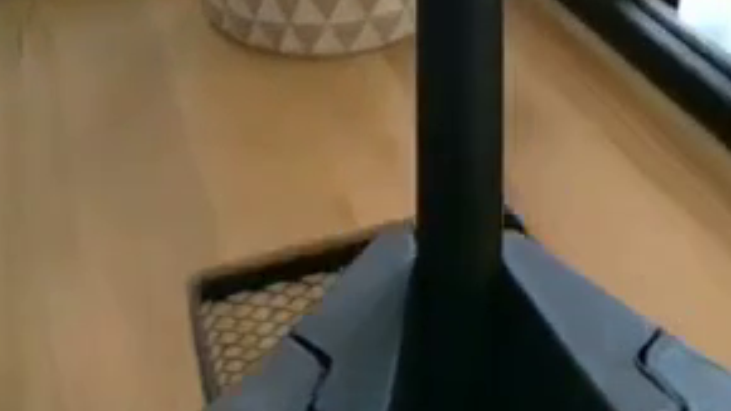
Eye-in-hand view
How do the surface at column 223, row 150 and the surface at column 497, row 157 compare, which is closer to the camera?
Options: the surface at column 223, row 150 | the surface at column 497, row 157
the surface at column 497, row 157
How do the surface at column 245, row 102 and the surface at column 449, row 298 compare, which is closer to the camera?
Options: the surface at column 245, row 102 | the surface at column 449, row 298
the surface at column 449, row 298
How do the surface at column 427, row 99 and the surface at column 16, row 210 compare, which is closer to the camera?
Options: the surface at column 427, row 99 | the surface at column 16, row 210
the surface at column 427, row 99
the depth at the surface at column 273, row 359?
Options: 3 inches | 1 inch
3 inches
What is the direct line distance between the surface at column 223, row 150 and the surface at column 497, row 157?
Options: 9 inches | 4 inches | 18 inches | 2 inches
9 inches
